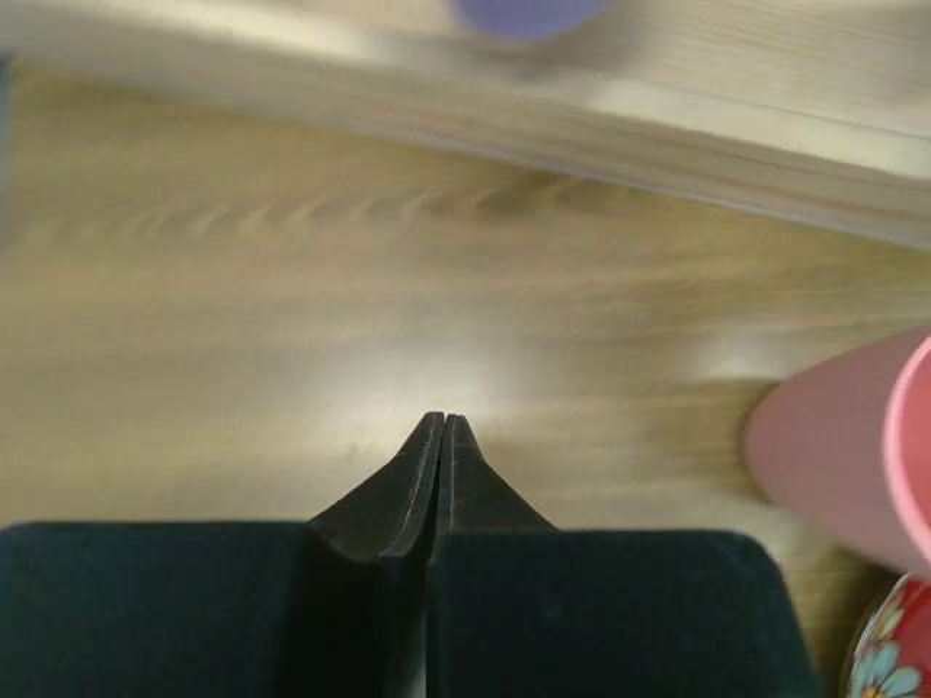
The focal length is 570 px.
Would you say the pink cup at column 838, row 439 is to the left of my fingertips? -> no
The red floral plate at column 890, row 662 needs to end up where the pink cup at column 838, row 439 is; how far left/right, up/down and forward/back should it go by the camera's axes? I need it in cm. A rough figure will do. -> left 5 centimetres / up 9 centimetres / back 5 centimetres
